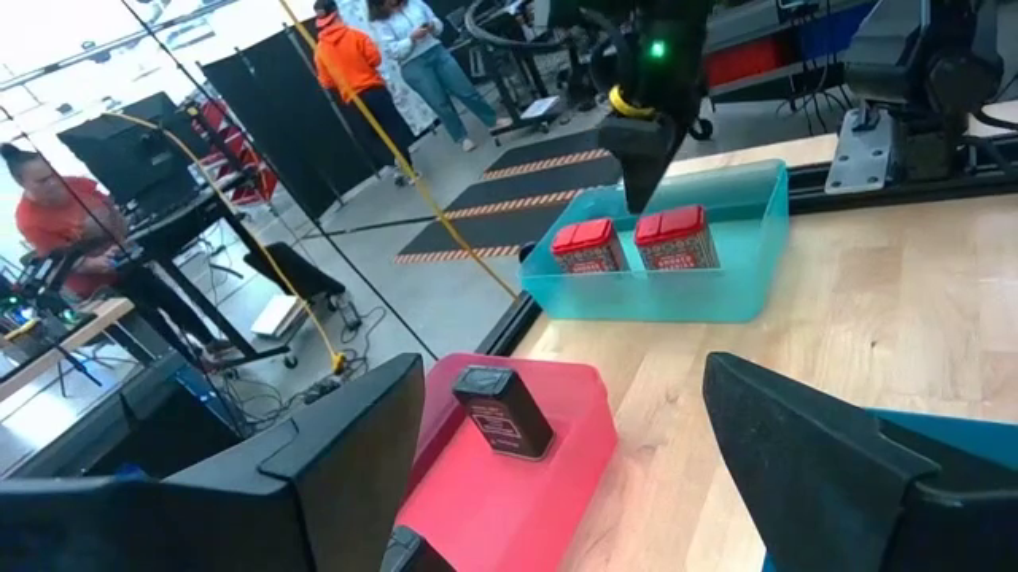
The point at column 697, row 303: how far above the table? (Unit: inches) 0.8 inches
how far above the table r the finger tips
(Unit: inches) 10.2 inches
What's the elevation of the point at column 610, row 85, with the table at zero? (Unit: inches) 8.9 inches
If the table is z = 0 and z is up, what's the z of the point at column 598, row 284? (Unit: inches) 1.8 inches
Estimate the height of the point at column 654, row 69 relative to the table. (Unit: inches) 8.9 inches
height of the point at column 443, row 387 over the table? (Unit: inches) 1.7 inches
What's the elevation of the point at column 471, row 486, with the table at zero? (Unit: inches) 0.0 inches
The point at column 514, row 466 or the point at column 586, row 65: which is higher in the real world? the point at column 586, row 65
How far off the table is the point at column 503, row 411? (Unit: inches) 2.4 inches
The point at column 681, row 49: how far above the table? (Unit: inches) 9.1 inches
